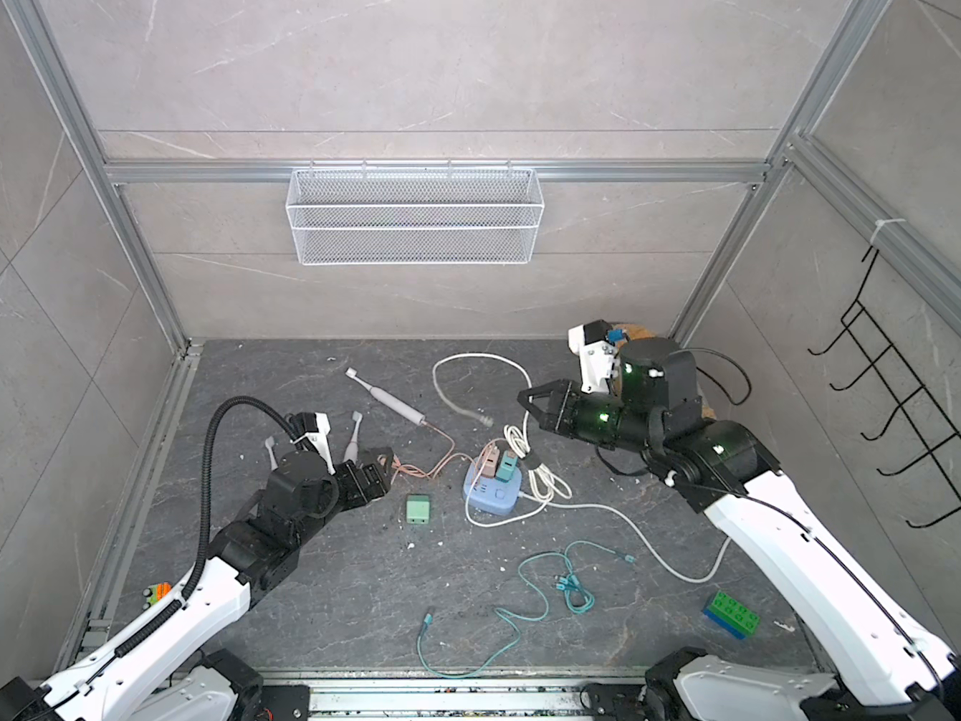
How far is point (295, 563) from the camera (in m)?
0.608
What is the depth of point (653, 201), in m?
1.003
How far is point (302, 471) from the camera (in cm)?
59.0
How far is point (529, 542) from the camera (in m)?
0.915
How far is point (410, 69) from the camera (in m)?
0.818
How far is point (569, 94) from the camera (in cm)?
84.8
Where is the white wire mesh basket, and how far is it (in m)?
(448, 223), 0.900 m
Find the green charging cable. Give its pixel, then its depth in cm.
(607, 547), 91.3 cm
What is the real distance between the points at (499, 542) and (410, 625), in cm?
21.1
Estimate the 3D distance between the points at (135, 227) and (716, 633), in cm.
125.8
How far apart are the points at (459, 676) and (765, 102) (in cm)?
104.8
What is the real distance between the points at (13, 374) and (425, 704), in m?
0.768
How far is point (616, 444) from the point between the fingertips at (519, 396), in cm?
15.8
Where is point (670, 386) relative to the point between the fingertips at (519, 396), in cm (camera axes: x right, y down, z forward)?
10.0, -1.4, -20.7
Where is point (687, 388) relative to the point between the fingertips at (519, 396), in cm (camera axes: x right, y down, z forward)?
12.3, -1.2, -19.5
